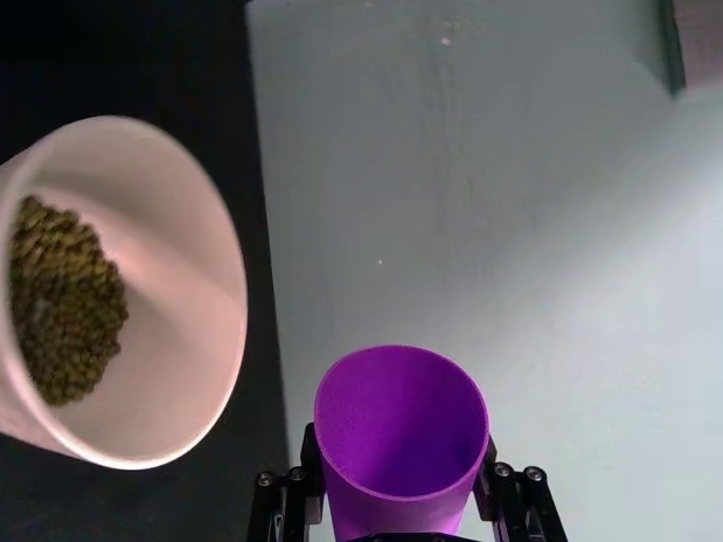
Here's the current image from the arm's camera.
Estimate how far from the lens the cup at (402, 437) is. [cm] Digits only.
16.7
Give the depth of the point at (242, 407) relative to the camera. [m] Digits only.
0.375
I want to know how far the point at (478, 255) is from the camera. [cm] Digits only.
68.9
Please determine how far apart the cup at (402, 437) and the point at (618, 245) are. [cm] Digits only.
59.5
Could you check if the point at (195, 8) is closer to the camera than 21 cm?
no
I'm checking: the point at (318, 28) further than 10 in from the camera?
yes
